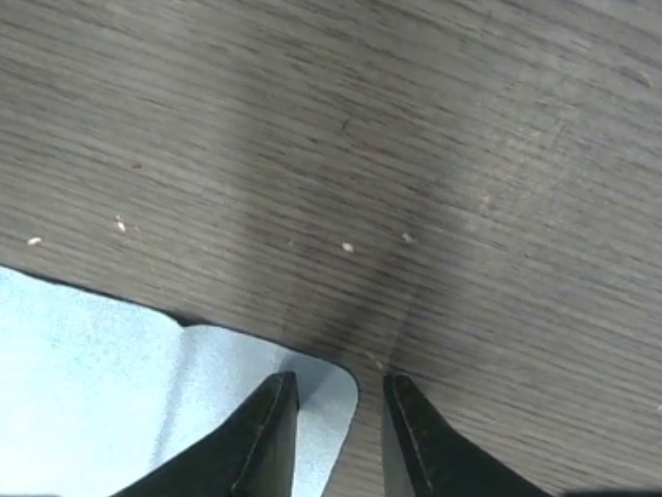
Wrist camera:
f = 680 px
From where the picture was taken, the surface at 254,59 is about twelve centimetres away.
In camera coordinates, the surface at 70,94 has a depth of thirteen centimetres.
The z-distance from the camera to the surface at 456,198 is thirteen centimetres.
